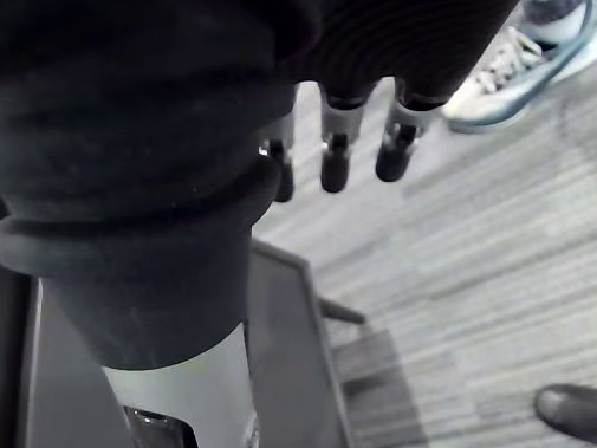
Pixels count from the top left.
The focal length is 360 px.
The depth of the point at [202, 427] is 82 mm.
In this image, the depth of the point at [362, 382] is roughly 693 mm.
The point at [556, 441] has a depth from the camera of 494 mm.
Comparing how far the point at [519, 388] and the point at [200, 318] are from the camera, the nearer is the point at [200, 318].
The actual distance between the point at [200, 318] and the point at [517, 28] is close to 772 mm.
